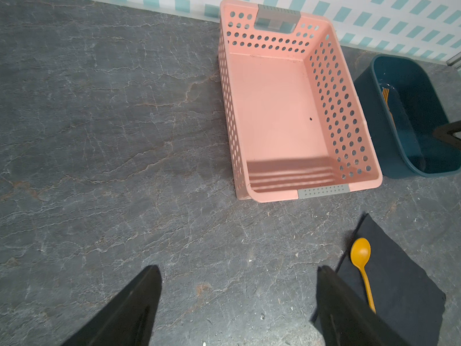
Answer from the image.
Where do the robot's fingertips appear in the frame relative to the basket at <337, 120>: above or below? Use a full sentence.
In the frame, the robot's fingertips are below the basket at <337, 120>.
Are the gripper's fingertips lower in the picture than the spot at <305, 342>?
No.
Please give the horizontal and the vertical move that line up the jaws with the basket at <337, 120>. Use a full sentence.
Lining up the fingers on the basket at <337, 120> means moving them 18.5 centimeters right and 0.3 centimeters up.
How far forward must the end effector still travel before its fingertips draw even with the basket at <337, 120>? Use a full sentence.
Along where the gripper points, the separation between its tips and the basket at <337, 120> is 28.2 centimeters.
